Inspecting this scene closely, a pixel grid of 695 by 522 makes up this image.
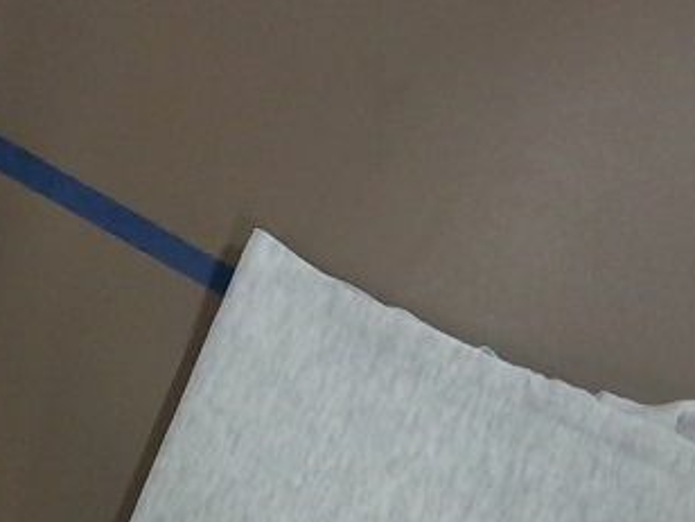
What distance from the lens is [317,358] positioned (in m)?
0.343

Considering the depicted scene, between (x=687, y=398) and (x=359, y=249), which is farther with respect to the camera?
(x=687, y=398)

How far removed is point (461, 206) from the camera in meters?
0.374

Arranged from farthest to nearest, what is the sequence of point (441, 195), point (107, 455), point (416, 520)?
point (441, 195) > point (416, 520) > point (107, 455)

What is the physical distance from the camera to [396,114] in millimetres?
372

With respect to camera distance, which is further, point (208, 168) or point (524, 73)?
point (524, 73)

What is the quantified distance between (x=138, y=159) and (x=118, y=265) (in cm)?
3.6

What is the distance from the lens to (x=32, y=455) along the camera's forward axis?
0.305m

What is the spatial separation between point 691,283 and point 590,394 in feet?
0.206

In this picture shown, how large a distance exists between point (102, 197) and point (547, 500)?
177 mm

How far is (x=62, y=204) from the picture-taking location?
0.325 meters

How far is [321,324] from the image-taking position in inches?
13.60

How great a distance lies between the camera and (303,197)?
35.4 centimetres

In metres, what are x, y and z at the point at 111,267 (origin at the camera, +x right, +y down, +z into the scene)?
(-0.074, 0.002, 0.326)

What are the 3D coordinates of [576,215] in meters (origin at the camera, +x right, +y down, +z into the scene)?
(0.082, -0.016, 0.390)

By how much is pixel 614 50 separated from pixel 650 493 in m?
0.164

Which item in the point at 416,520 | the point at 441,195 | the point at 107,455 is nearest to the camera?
the point at 107,455

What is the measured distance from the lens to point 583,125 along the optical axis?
399mm

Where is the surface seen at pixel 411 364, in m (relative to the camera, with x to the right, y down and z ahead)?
(0.021, 0.035, 0.352)

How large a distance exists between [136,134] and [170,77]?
0.075 ft

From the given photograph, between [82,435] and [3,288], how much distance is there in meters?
0.051

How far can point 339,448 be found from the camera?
0.338 metres

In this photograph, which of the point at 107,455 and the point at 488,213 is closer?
the point at 107,455
